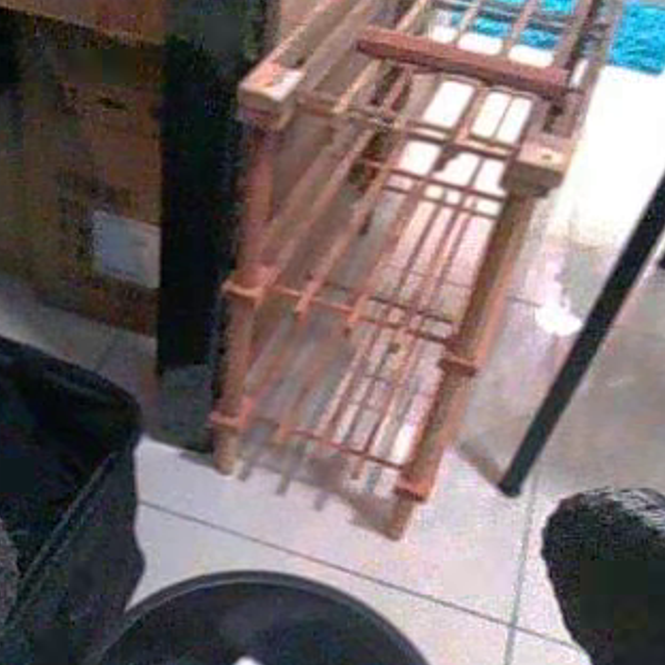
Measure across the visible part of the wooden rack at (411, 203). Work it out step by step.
Physical span: about 21.9 cm
Opposite edges: (248, 141), (520, 245)
Apparent span = sqrt((520 - 248)^2 + (245 - 141)^2) = 291 px
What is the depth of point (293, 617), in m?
0.622
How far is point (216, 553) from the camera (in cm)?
88.6
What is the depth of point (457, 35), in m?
0.703
